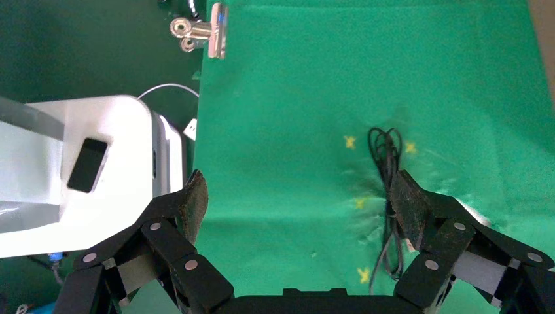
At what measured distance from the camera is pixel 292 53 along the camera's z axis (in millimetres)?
339

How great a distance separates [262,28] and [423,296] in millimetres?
342

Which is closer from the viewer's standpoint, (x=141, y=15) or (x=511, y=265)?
(x=511, y=265)

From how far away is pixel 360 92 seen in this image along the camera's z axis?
1.079 ft

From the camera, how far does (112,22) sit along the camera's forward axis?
1.163 feet

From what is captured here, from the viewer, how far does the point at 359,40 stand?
13.43 inches

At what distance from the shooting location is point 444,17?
34.5 cm

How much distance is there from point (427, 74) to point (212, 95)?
0.251 meters

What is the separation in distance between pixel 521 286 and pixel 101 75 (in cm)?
41.0

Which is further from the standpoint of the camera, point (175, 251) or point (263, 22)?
point (263, 22)

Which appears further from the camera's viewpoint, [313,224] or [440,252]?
[313,224]

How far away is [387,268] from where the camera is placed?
29.4 centimetres

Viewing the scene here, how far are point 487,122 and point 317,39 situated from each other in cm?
21.7

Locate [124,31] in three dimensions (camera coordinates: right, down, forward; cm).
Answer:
(-19.2, -16.0, 35.2)

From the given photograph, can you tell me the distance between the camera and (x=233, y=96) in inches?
13.01

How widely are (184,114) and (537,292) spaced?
1.062 feet

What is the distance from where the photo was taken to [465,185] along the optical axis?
30.8cm

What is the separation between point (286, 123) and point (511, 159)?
25.1 cm

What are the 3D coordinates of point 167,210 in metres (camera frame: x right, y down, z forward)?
(-0.043, 0.020, 0.110)

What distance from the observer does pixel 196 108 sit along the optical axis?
0.332 m

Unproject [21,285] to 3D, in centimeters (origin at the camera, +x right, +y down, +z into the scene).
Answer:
(-27.1, 13.2, 29.8)
